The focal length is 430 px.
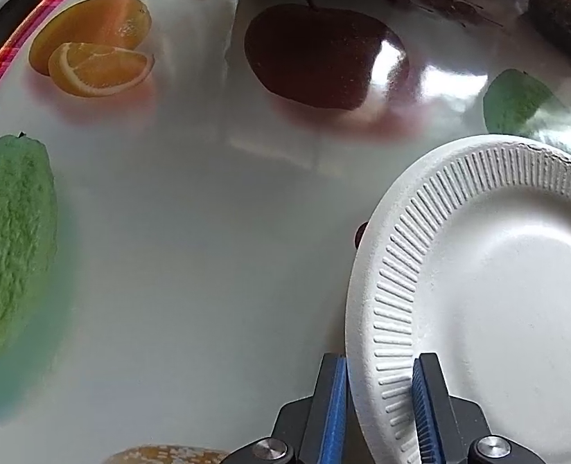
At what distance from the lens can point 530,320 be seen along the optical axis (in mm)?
141

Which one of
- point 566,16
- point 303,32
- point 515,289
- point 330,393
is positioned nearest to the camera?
point 330,393

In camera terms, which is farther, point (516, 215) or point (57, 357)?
point (516, 215)

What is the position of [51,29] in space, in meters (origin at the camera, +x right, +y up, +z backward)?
(-0.129, 0.106, -0.183)

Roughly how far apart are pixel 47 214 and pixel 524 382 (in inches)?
7.37

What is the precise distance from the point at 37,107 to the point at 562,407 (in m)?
0.25

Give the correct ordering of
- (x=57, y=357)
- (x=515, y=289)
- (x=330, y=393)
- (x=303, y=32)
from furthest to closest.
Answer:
(x=303, y=32) → (x=515, y=289) → (x=57, y=357) → (x=330, y=393)

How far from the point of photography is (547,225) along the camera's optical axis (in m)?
0.16

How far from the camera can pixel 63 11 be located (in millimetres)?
190

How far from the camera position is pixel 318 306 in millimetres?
141

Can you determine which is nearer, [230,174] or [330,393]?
[330,393]

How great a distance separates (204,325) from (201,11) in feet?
0.52

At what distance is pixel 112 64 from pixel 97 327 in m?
0.12

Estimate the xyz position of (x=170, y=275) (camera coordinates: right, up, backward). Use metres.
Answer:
(-0.039, -0.014, -0.140)

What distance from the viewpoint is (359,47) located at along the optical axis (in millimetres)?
200

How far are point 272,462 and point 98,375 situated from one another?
76 mm

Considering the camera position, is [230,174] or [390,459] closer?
[390,459]

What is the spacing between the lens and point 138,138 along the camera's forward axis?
0.16 metres

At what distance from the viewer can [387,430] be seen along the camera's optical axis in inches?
4.25

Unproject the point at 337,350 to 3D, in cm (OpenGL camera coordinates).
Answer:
(1.6, -3.9, -13.6)

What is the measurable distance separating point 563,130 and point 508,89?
40 millimetres

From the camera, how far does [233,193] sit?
15.5cm

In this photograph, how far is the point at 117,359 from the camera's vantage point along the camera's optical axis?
0.13m
